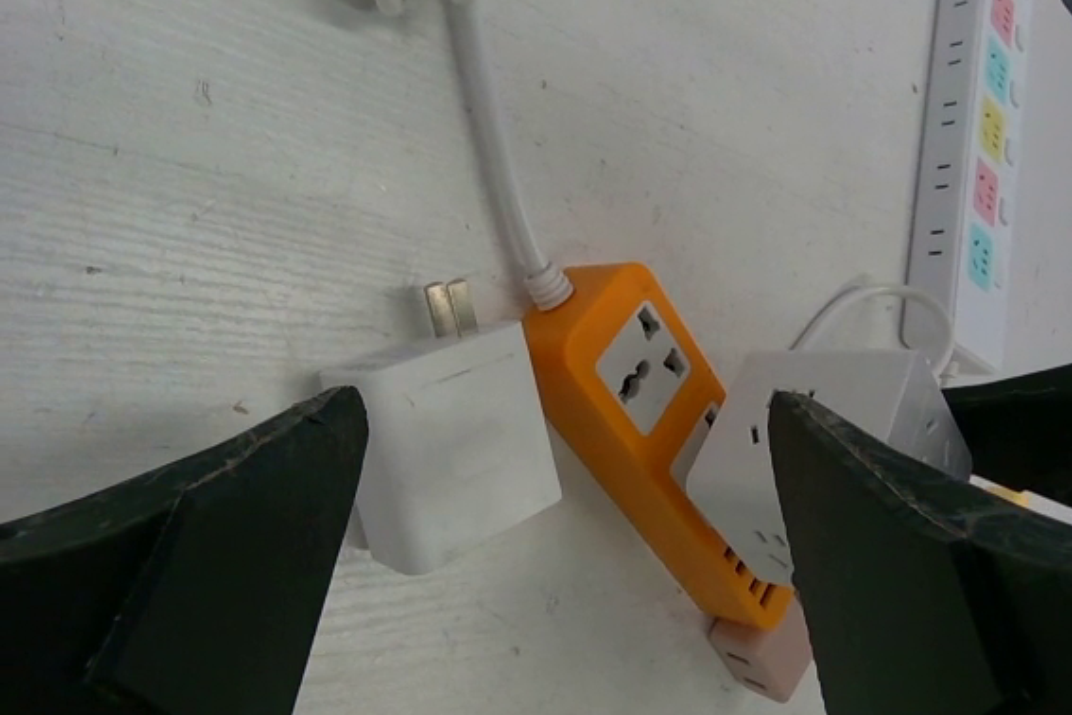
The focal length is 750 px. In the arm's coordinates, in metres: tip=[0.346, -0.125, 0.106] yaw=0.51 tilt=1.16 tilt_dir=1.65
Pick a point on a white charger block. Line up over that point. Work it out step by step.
White charger block: pixel (460, 464)
Going straight down, the gripper lands at: (416, 406)
Error right in the picture ≈ 0.014 m
Error up in the picture ≈ -0.015 m
Picture right, in the arm's axes = (cos(yaw), sin(yaw)) = (cos(0.51), sin(0.51)) = (0.873, 0.488)
Picture up, in the arm's axes = (-sin(yaw), cos(yaw)) = (-0.488, 0.873)
Move = error right × picture right + error up × picture up = 0.014 × (0.873, 0.488) + (-0.015) × (-0.488, 0.873) = (0.020, -0.006) m
Target = tip + move = (0.346, -0.125) + (0.020, -0.006) = (0.366, -0.131) m
Distance to move = √(0.020² + (-0.006)²) = 0.021 m
Lined up before moving (within 0.02 m)? 0.021 ≥ 0.02, so no
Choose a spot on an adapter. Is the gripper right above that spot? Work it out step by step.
Adapter: pixel (628, 384)
Going straight down, the gripper lands at: (416, 406)
Error right in the picture ≈ 0.081 m
Error up in the picture ≈ 0.007 m
Picture right, in the arm's axes = (cos(yaw), sin(yaw)) = (cos(0.51), sin(0.51)) = (0.873, 0.488)
Picture up, in the arm's axes = (-sin(yaw), cos(yaw)) = (-0.488, 0.873)
Move = error right × picture right + error up × picture up = 0.081 × (0.873, 0.488) + 0.007 × (-0.488, 0.873) = (0.067, 0.046) m
Target = tip + move = (0.346, -0.125) + (0.067, 0.046) = (0.413, -0.079) m
Distance to move = √(0.067² + 0.046²) = 0.081 m
Lined up (within 0.02 m)? 0.081 ≥ 0.02, so no
